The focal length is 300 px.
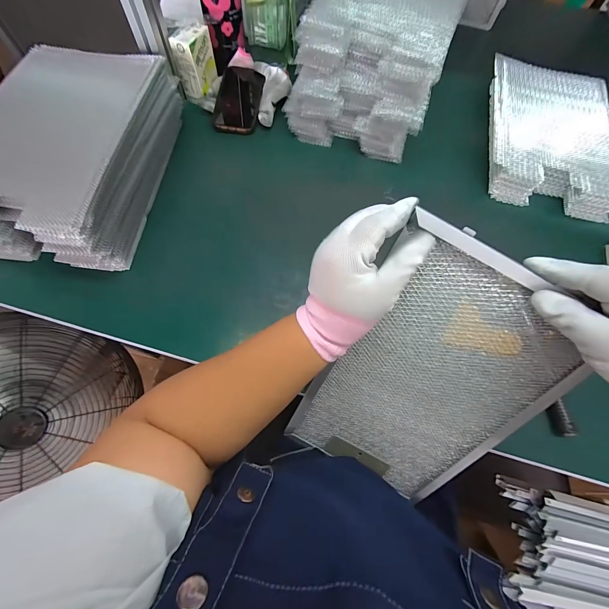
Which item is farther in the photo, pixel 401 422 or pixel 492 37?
pixel 492 37

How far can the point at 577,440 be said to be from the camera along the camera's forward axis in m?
0.368

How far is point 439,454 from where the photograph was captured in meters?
0.362

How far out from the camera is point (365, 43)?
43.9 cm

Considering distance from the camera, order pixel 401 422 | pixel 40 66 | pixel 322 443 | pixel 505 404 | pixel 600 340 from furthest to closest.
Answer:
pixel 40 66
pixel 322 443
pixel 401 422
pixel 505 404
pixel 600 340

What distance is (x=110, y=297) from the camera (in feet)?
1.442

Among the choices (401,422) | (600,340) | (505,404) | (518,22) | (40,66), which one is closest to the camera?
(600,340)

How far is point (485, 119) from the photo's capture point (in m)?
0.621

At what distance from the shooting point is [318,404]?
1.272ft

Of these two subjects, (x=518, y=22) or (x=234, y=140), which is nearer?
(x=234, y=140)

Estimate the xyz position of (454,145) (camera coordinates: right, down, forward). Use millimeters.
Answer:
(290, -308, 577)

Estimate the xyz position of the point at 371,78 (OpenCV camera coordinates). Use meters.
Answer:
(0.105, -0.355, 0.469)

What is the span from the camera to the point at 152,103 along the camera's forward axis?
0.473 meters

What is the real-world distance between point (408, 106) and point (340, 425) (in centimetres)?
48.5

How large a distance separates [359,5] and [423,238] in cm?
43.3

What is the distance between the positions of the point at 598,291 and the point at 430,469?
27.9 centimetres

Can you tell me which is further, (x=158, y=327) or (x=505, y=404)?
(x=158, y=327)

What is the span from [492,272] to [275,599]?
263 millimetres

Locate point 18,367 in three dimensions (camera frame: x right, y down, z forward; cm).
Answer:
(-59.9, 13.2, 62.4)

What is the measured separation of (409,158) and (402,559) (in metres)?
0.589

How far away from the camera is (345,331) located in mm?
256

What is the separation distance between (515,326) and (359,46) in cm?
45.4

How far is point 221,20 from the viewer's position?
54.3 cm
